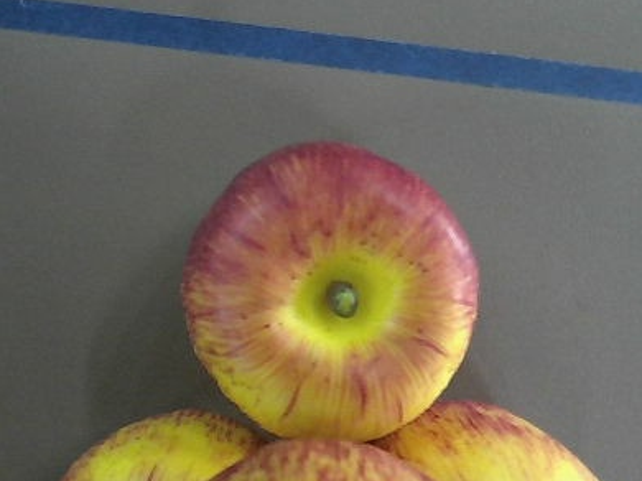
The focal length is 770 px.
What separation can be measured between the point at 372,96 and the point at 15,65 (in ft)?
0.348

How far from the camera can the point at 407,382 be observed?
17.0cm

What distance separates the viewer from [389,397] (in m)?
0.169

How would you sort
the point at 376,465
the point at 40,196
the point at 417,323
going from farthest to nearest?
the point at 40,196
the point at 417,323
the point at 376,465

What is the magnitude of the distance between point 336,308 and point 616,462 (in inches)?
4.79

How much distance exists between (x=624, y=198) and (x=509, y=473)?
0.103 metres

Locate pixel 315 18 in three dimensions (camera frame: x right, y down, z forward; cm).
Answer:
(-0.2, -6.6, 22.6)

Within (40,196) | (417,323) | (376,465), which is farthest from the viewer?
(40,196)

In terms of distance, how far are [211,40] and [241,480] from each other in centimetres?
13.1

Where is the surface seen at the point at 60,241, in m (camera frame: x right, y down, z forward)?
(-0.077, 0.000, 0.220)

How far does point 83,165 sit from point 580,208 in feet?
0.488

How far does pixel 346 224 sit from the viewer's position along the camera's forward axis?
0.549 ft

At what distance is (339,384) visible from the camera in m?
0.167

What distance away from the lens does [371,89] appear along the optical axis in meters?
0.229

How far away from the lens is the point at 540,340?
0.774 feet

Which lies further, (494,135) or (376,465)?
(494,135)

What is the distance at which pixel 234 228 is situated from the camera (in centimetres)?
16.7

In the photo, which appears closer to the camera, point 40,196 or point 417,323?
point 417,323

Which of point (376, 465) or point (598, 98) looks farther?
point (598, 98)

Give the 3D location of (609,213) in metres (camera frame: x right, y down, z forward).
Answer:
(0.086, -0.008, 0.237)

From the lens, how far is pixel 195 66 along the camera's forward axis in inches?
8.77

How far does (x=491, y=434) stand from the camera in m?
0.184

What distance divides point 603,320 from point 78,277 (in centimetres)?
15.7
